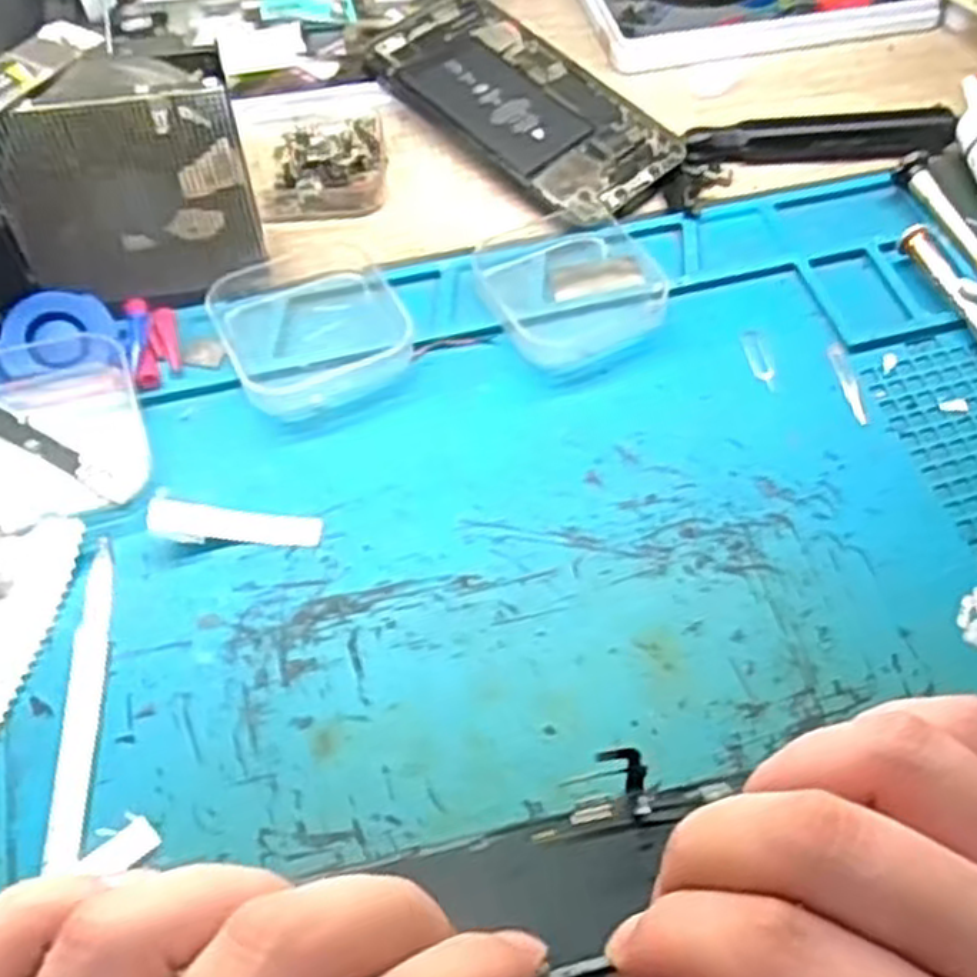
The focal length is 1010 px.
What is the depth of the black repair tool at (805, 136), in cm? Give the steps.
Edges: (686, 149), (955, 131)
True span across the line of sight ≈ 12.2 cm
Apparent span = √((955 - 686)² + (149 - 131)²) = 270 px
Distance from the camera = focal length × true span / apparent span = 1010 × 12.2 / 270 = 45.6 cm
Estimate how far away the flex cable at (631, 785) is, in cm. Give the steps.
Edges: (607, 749), (646, 818)
True span across the line of sight ≈ 2.1 cm
Apparent span = √((646 - 607)² + (818 - 749)²) = 79 px
Distance from the camera = focal length × true span / apparent span = 1010 × 2.1 / 79 = 26.8 cm
